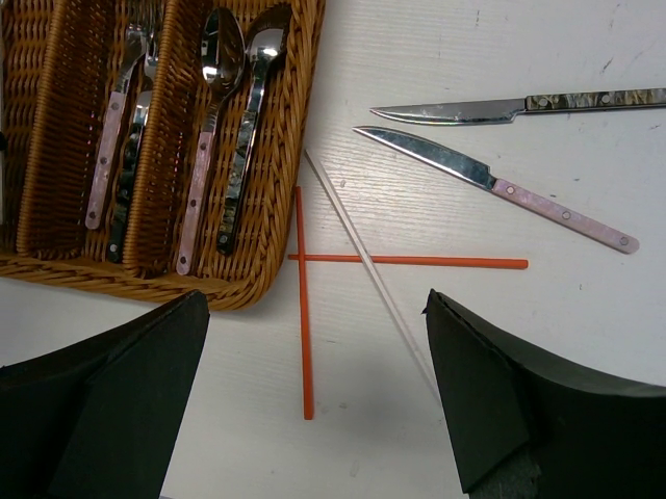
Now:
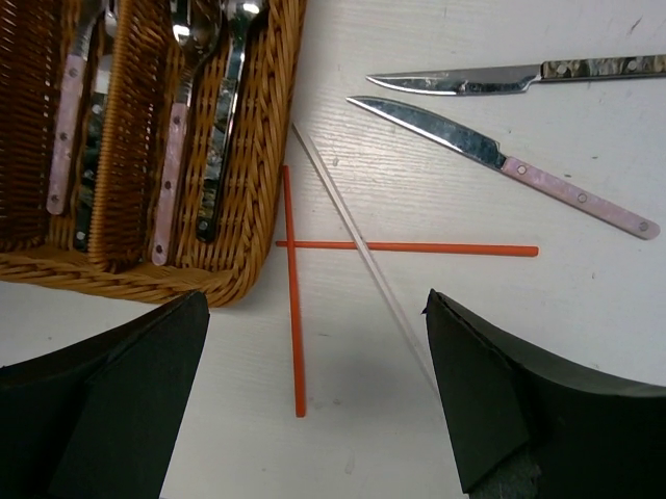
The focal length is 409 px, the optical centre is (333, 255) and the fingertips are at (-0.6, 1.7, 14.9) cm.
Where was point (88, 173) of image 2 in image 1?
[124, 192]
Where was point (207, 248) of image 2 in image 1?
[226, 261]
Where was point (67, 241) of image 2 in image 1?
[100, 254]
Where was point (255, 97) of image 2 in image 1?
[272, 127]
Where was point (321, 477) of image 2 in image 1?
[327, 480]
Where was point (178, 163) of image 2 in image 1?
[203, 184]
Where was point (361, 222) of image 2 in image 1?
[366, 238]
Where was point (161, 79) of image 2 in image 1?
[191, 111]
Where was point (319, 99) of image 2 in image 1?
[329, 129]
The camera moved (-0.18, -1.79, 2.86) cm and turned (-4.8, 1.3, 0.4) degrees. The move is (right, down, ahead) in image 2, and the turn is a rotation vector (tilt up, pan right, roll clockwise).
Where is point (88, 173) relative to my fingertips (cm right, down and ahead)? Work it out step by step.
Same point in image 1: (124, 192)
Lens distortion: small
Corrected for the turn = (124, 192) rotated by (4.8, -1.3, -0.4) degrees = (108, 157)
Shift in x = 108 - 88 = 20 px
Pixels from centre = 108 - 333 = -225 px
Depth = (focal length * move right - pixels from centre * move ahead) / shift = (409 * (-0.18) - (-225) * 2.86) / 20 = (-73.62 - (-643.5)) / 20 = 569.88 / 20 = 28.5 cm
Right of the camera: about -17.3 cm
Down from the camera: about -5.8 cm
Offset = (right, down, depth) - fingertips = (-17.3, -5.8, 28.5) - (-0.6, 1.7, 14.9) = (-16.7, -7.5, 13.6) cm
Between the fingers? no
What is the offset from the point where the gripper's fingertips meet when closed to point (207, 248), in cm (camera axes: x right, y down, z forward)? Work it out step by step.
Same point in image 1: (226, 261)
Lens distortion: small
Corrected for the turn = (226, 261) rotated by (4.8, -1.3, -0.4) degrees = (216, 227)
Shift in y = 227 - 248 = -21 px
Pixels from centre = 227 - 255 = -28 px
Depth = (focal length * move down - pixels from centre * move ahead) / shift = (409 * (-1.79) - (-28) * 2.86) / (-21) = (-732.11 - (-80.08)) / (-21) = -652.03 / (-21) = 31.0 cm
Right of the camera = (x - centre x) * depth / focal length = (207 - 333) * 31.0 / 409 = -9.6 cm
Down from the camera = (y - centre y) * depth / focal length = (248 - 255) * 31.0 / 409 = -0.5 cm
Offset = (right, down, depth) - fingertips = (-9.6, -0.5, 31.0) - (-0.6, 1.7, 14.9) = (-9.0, -2.2, 16.1) cm
Between the fingers? no
